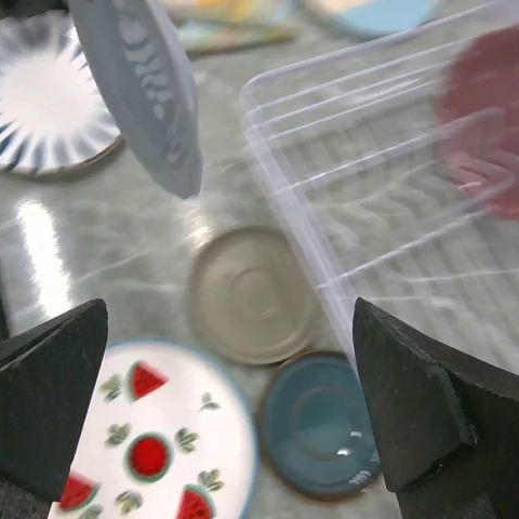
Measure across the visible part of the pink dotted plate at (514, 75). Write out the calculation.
Actual size ≈ 18.8 cm
Edges: (509, 28), (509, 218)
Size in pixels = 218 - 28 = 190 px
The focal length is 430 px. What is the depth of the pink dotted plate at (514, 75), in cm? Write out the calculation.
Depth = focal length · actual size / size in pixels = 430 · 18.8 / 190 = 42.5 cm
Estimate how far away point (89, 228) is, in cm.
44.0
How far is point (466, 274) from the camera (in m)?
0.484
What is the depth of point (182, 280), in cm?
43.8
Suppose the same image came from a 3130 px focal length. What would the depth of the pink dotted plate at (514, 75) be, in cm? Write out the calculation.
Depth = focal length · actual size / size in pixels = 3130 · 18.8 / 190 = 309.7 cm
